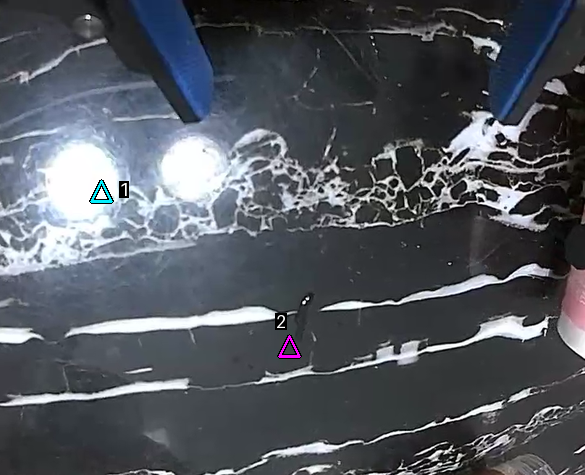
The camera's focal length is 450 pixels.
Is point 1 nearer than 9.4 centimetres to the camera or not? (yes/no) No.
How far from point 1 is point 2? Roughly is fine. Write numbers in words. Ten centimetres.
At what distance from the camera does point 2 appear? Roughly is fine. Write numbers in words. Eighteen centimetres.
